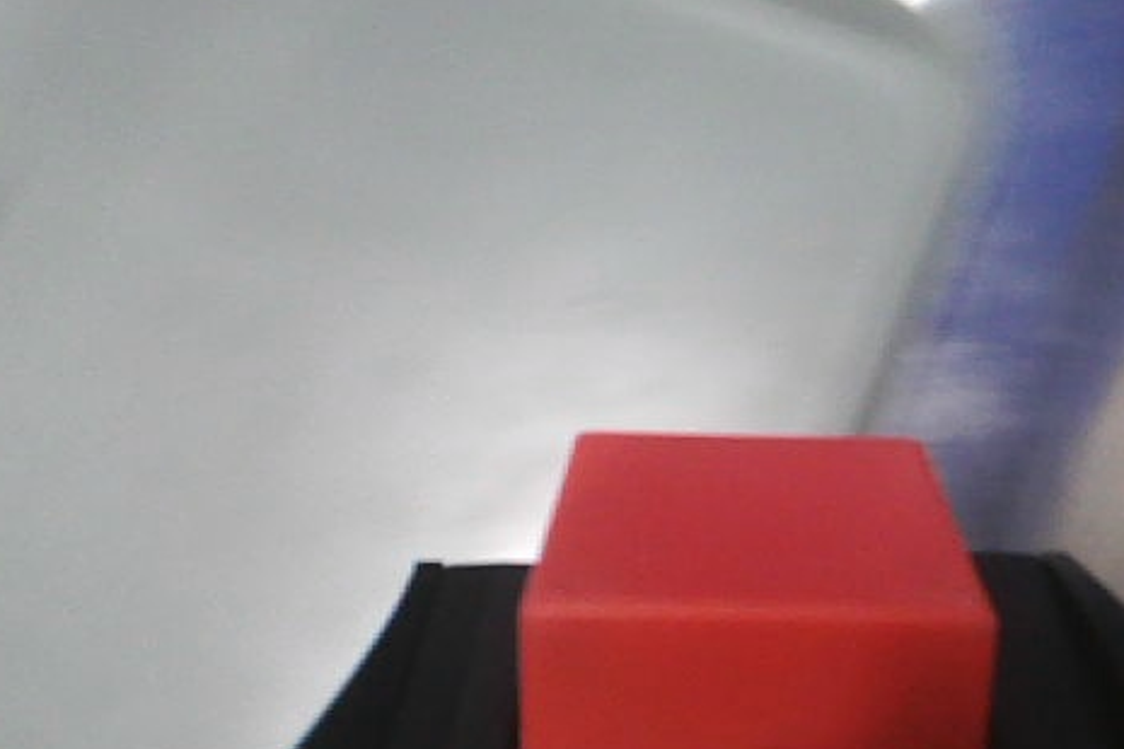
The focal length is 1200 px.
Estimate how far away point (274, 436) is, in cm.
25.5
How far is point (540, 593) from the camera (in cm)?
8.1
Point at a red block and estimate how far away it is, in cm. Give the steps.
Location: (757, 624)
Endpoints: (523, 686), (989, 686)
Span in the image = 989 − 523 = 466 px
Physical span ≈ 3.2 cm
Depth = focal length × physical span / span in the image = 1200 × 3.2 / 466 = 8.2 cm
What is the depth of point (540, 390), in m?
0.26
